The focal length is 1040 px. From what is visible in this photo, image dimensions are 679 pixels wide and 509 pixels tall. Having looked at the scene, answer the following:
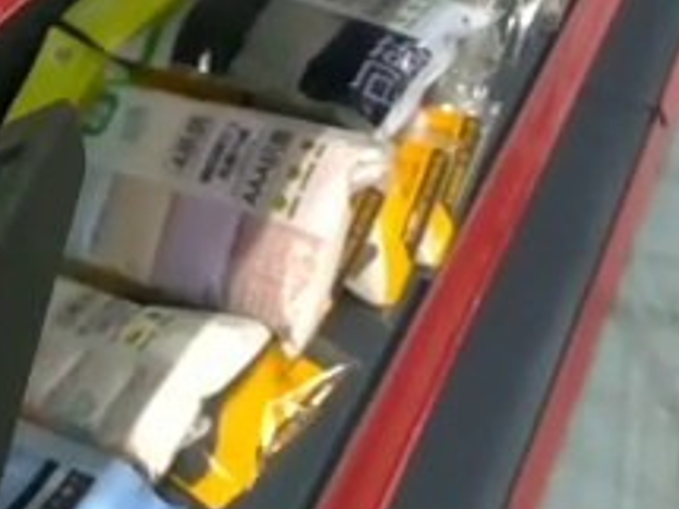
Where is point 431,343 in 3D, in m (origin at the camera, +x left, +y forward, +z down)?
(-0.055, 0.621, 0.052)

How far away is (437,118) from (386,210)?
7.1 cm

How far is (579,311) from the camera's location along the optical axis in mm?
1075

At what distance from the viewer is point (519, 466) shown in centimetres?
96.9

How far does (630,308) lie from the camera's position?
123.0 centimetres

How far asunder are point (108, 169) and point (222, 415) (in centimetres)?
16.2

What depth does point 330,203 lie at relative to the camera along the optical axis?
22.50 inches

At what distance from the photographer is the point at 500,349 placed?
104.2 cm

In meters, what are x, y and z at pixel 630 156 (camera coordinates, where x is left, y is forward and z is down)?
(-0.341, 1.200, -0.113)

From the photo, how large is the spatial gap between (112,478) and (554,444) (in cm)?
60.5

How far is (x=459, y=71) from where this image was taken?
2.143 feet

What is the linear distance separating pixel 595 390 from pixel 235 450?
0.70m

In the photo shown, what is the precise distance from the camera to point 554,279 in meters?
1.09

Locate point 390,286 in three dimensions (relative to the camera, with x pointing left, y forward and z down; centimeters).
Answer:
(-3.0, 60.8, 1.8)

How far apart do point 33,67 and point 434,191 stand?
26.7 centimetres

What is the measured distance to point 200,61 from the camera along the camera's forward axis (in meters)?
0.64

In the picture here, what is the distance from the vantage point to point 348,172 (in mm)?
578

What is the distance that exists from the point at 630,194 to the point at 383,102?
655 mm
